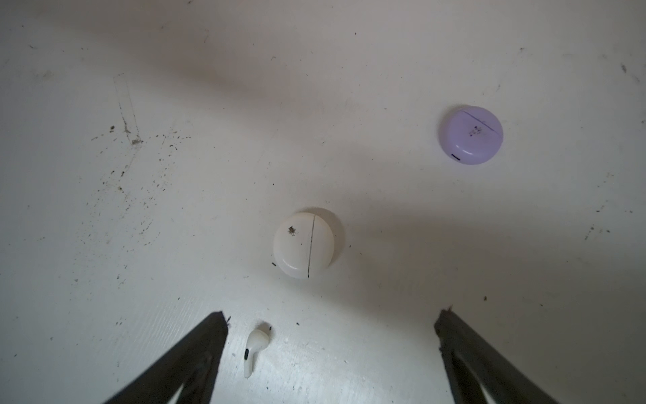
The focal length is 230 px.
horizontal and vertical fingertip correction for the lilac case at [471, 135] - Right: 0.122 m, then up: 0.044 m
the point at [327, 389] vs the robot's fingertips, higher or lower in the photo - Lower
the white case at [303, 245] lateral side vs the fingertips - Left
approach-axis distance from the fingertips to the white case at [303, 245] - 0.081 m
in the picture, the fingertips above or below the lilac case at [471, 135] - Below
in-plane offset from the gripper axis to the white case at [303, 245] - Left: 0.020 m, then down: 0.024 m
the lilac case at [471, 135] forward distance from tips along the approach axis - 0.132 m
